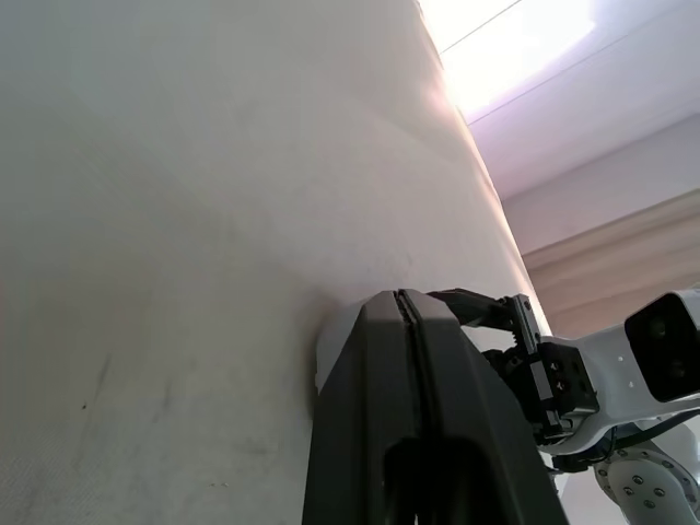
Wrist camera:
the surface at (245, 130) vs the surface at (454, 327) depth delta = 15.5 centimeters.
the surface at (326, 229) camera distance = 26.0 centimeters.
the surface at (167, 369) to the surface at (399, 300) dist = 9.5 centimeters.
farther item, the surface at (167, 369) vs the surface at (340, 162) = The surface at (340, 162).
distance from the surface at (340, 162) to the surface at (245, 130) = 9.3 centimeters.
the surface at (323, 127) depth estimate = 30.7 centimeters.
